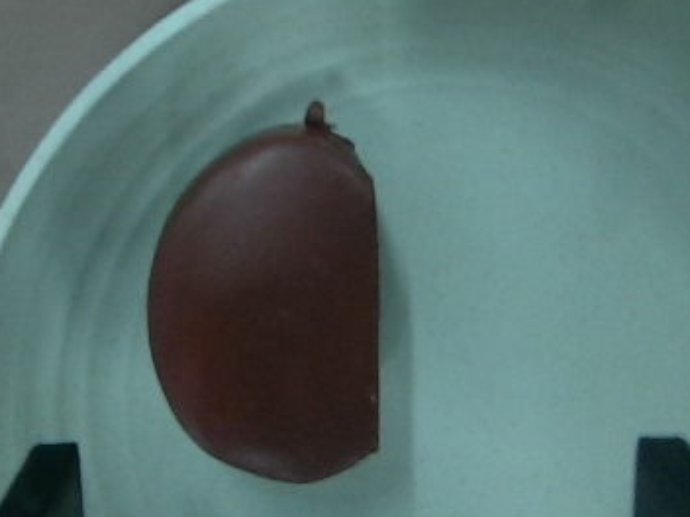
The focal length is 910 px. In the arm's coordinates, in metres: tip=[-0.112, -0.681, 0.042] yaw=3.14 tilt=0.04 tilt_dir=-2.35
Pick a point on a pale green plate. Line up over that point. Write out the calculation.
Pale green plate: pixel (640, 192)
Where the gripper would land: (351, 461)
Offset right in the picture ≈ 0.064 m
Offset up in the picture ≈ 0.043 m
Picture right, in the arm's axes = (cos(yaw), sin(yaw)) = (cos(3.14), sin(3.14)) = (-1.000, 0.002)
Picture up, in the arm's axes = (-sin(yaw), cos(yaw)) = (-0.002, -1.000)
Move = offset right · picture right + offset up · picture up = 0.064 · (-1.000, 0.002) + 0.043 · (-0.002, -1.000) = (-0.064, -0.043) m
Goal = tip + move = (-0.112, -0.681) + (-0.064, -0.043) = (-0.176, -0.724) m
Distance to move = √((-0.064)² + (-0.043)²) = 0.077 m
Lined up to begin with (within 0.02 m)? 0.077 ≥ 0.02, so no
